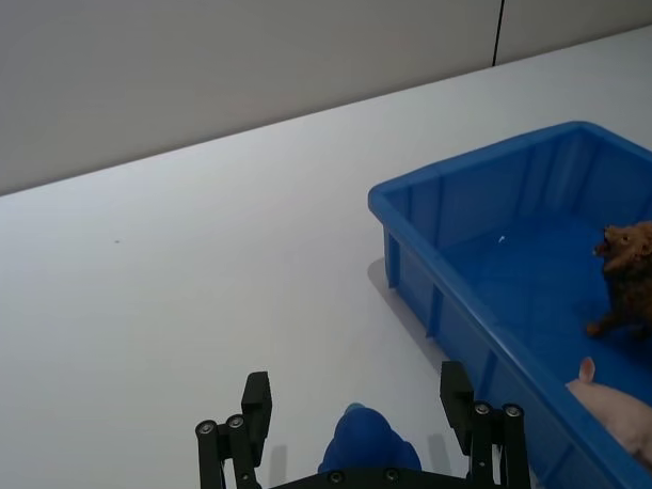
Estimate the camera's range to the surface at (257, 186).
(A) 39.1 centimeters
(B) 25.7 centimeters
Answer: (A) 39.1 centimeters
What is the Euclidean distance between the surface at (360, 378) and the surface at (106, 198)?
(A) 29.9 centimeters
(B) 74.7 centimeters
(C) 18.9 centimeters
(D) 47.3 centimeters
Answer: (A) 29.9 centimeters
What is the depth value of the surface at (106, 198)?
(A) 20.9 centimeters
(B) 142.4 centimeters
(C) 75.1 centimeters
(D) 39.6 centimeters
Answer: (D) 39.6 centimeters
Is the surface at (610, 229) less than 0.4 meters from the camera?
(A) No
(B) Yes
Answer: (B) Yes
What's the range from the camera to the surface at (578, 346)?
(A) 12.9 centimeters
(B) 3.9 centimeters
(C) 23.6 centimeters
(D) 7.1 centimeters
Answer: (C) 23.6 centimeters
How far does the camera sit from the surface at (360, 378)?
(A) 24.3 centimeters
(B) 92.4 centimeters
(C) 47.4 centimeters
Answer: (A) 24.3 centimeters
